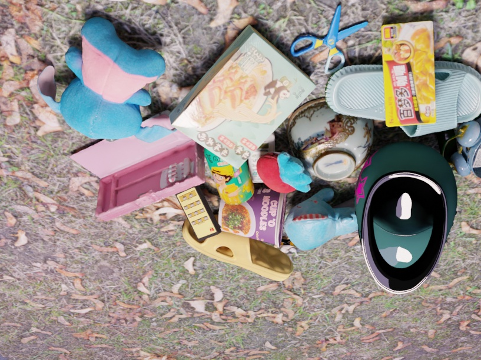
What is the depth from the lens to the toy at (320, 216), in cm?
107.9
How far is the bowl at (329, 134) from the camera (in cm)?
94.6
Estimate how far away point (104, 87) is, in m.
0.784
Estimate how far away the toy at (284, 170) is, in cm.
95.4
